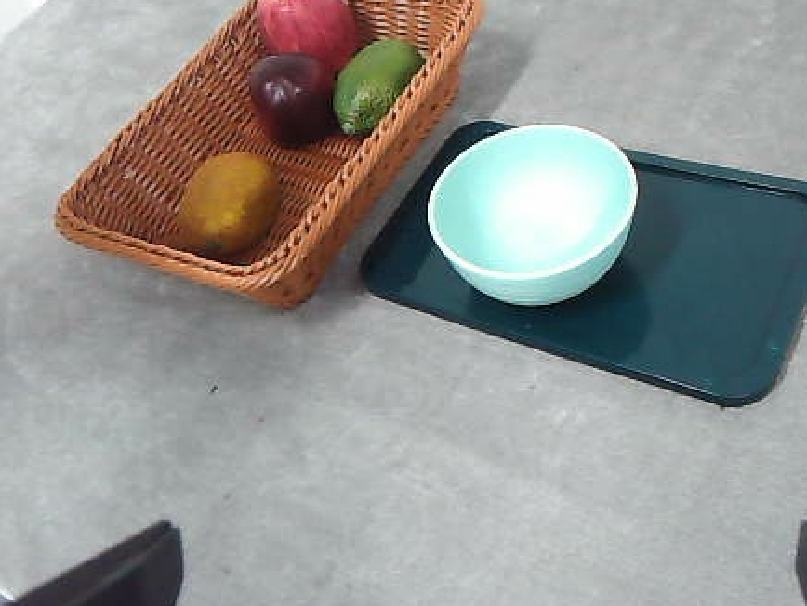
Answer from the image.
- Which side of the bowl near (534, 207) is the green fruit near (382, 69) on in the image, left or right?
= left
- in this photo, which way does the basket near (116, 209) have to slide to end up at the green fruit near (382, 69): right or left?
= right
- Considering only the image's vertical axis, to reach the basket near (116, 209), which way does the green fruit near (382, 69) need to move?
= down
